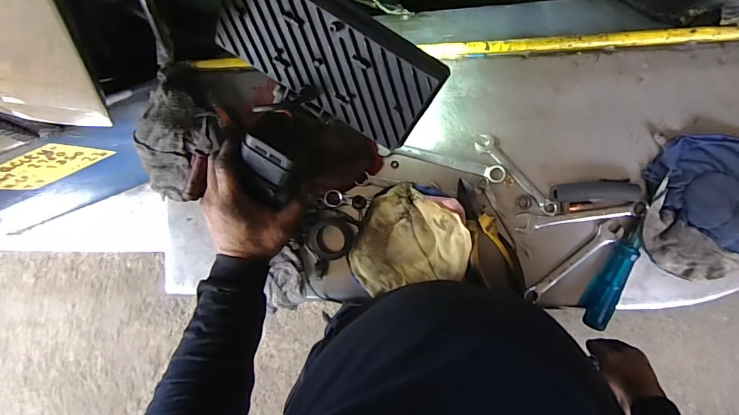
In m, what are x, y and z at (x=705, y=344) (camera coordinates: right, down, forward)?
(1.002, 0.409, 1.221)

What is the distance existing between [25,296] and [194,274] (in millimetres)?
1648

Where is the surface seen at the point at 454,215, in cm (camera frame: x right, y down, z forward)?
(10.4, 1.0, 49.8)

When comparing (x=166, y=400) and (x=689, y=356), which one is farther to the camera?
(x=689, y=356)

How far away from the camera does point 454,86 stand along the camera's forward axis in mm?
522

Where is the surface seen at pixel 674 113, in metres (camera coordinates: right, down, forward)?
(0.355, -0.110, 0.476)

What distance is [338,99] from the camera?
40.5cm

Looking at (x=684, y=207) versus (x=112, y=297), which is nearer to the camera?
(x=684, y=207)

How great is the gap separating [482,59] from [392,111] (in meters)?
0.196

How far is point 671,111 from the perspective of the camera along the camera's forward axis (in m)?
0.477

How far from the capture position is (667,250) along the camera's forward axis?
0.474 metres

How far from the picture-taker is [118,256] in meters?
1.590

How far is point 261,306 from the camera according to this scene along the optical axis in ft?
1.558

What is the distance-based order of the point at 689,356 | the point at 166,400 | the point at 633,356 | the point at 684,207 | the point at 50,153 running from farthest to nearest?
the point at 689,356 → the point at 50,153 → the point at 633,356 → the point at 684,207 → the point at 166,400

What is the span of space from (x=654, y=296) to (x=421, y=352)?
361 mm

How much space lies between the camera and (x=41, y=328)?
1.669 m

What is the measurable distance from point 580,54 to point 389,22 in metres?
0.305

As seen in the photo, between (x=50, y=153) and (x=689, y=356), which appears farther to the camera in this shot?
(x=689, y=356)

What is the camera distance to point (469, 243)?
0.503 meters

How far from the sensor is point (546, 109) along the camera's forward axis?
1.631 ft

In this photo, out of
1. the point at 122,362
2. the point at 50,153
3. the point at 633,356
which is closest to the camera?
the point at 633,356

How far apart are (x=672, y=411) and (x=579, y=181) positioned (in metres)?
0.321

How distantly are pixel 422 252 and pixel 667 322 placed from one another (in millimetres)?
1140
